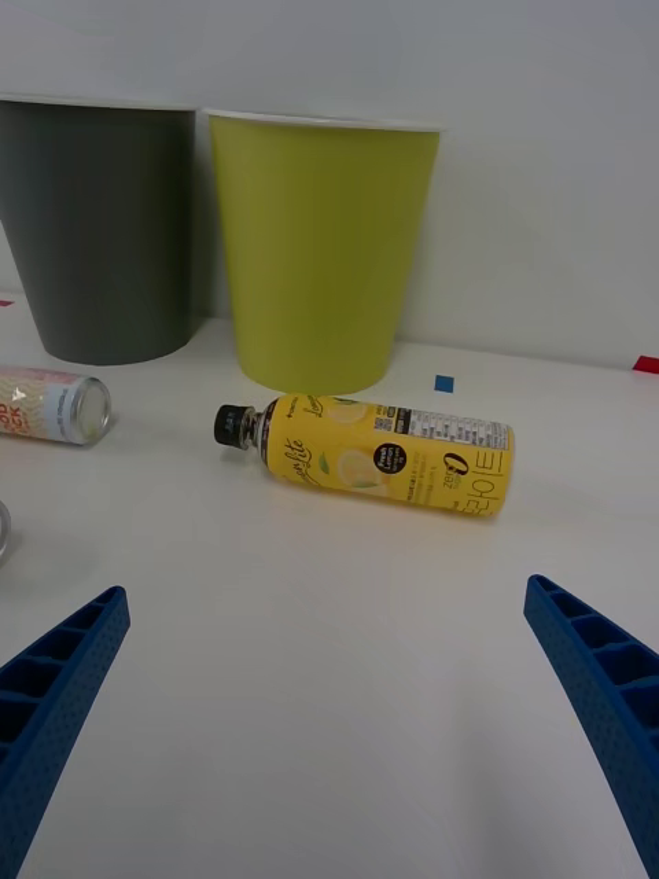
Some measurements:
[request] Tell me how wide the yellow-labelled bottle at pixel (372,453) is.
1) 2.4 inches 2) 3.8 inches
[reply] 1)
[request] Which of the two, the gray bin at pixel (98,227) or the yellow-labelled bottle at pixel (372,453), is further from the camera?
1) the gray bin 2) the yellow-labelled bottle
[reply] 1)
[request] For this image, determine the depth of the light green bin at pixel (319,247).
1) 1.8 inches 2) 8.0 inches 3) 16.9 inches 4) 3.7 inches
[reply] 3)
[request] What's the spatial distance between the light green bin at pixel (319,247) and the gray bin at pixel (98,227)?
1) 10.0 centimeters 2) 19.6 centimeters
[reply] 2)
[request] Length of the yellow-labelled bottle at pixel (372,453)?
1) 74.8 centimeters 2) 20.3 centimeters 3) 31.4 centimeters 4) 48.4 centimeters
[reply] 2)
